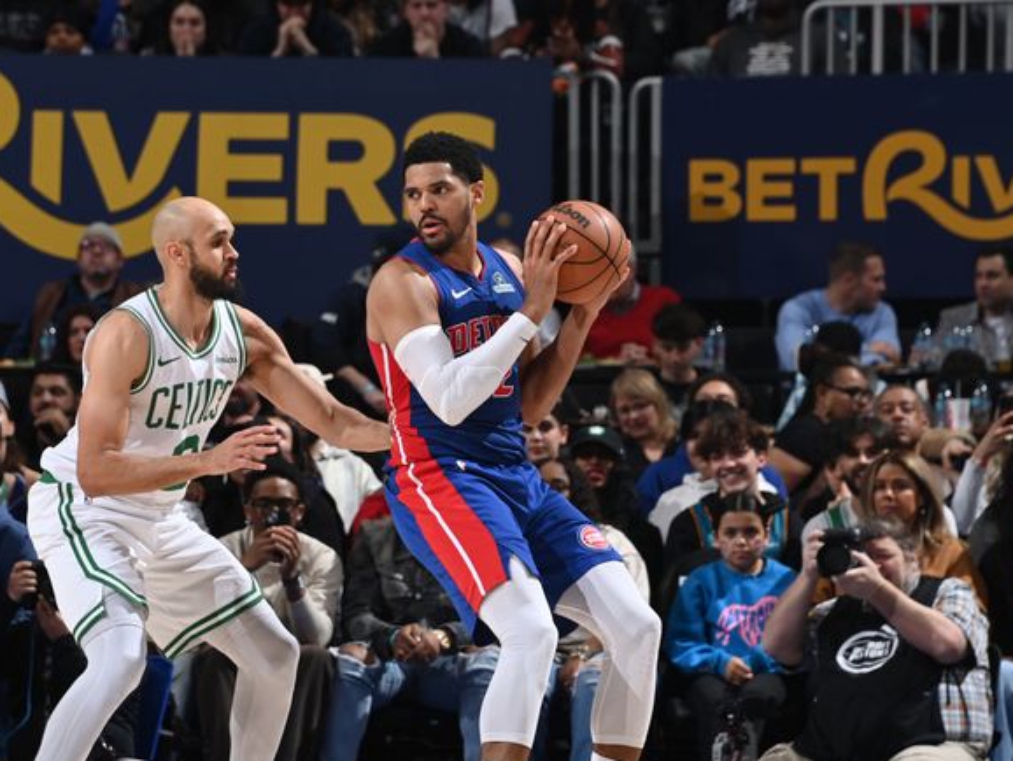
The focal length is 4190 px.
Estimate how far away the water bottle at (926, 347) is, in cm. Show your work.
Opposite edges: (927, 323), (923, 370)
Actual span ≈ 25.2 cm
Apparent span = √((927 - 923)² + (370 - 323)²) = 47 px
Distance from the camera = focal length × actual span / apparent span = 4190 × 25.2 / 47 = 2246.6 cm
